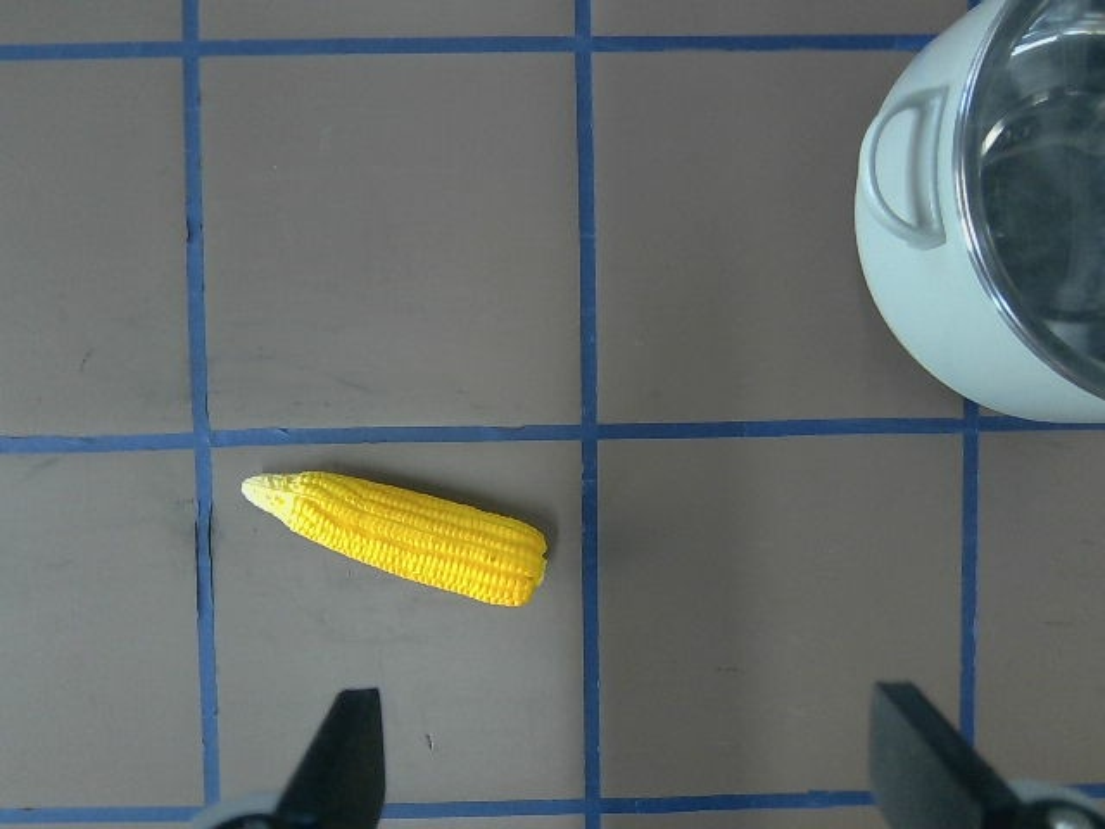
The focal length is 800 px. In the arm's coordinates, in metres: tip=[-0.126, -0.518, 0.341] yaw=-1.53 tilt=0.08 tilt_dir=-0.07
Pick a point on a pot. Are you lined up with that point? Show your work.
Pot: pixel (979, 190)
Where the gripper would land: (573, 496)
Gap right in the picture ≈ 0.181 m
Gap up in the picture ≈ 0.154 m
Picture right, in the arm's axes = (cos(yaw), sin(yaw)) = (cos(-1.53), sin(-1.53)) = (0.041, -0.999)
Picture up, in the arm's axes = (-sin(yaw), cos(yaw)) = (0.999, 0.041)
Move = gap right × picture right + gap up × picture up = 0.181 × (0.041, -0.999) + 0.154 × (0.999, 0.041) = (0.161, -0.175) m
Target = tip + move = (-0.126, -0.518) + (0.161, -0.175) = (0.035, -0.693) m
Distance to move = √(0.161² + (-0.175)²) = 0.238 m
Lined up (within 0.02 m)? 0.238 ≥ 0.02, so no
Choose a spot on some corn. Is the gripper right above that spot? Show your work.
Corn: pixel (486, 556)
Where the gripper would land: (573, 496)
Gap right in the picture ≈ -0.051 m
Gap up in the picture ≈ -0.028 m
Picture right, in the arm's axes = (cos(yaw), sin(yaw)) = (cos(-1.53), sin(-1.53)) = (0.041, -0.999)
Picture up, in the arm's axes = (-sin(yaw), cos(yaw)) = (0.999, 0.041)
Move = gap right × picture right + gap up × picture up = -0.051 × (0.041, -0.999) + (-0.028) × (0.999, 0.041) = (-0.030, 0.050) m
Target = tip + move = (-0.126, -0.518) + (-0.030, 0.050) = (-0.156, -0.468) m
Distance to move = √((-0.030)² + 0.050²) = 0.058 m
Lined up (within 0.02 m)? 0.058 ≥ 0.02, so no
